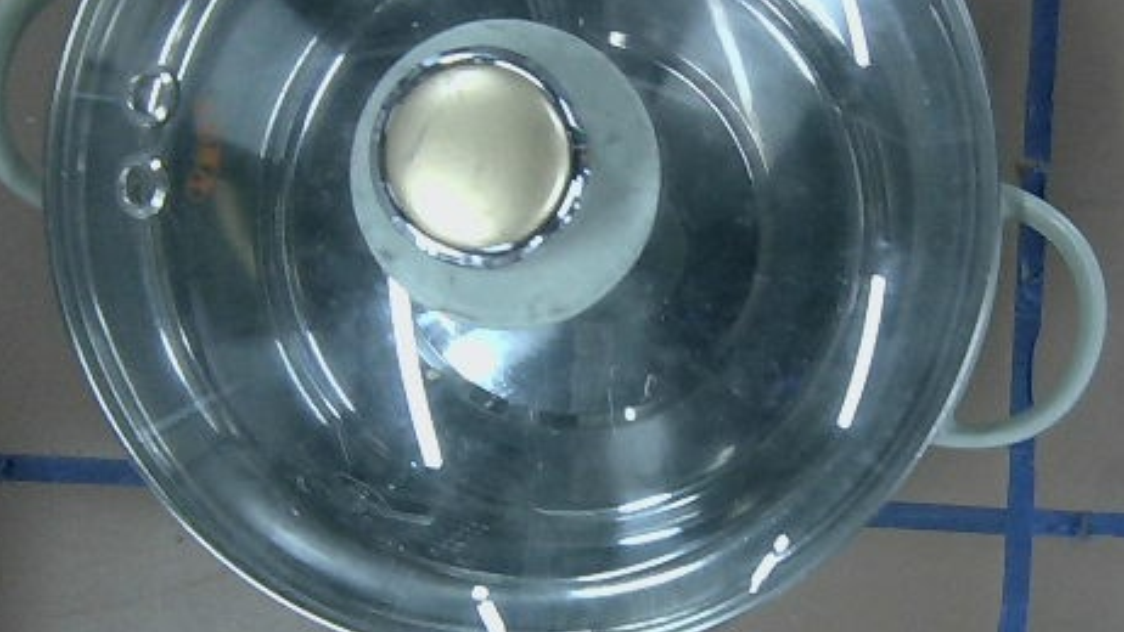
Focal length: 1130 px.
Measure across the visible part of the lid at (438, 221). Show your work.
True size ≈ 24.1 cm
Edges: (49, 221), (996, 221)
Size in the image = 996 - 49 = 947 px
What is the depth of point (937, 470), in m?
0.420
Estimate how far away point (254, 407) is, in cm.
31.5
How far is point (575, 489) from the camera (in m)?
0.354
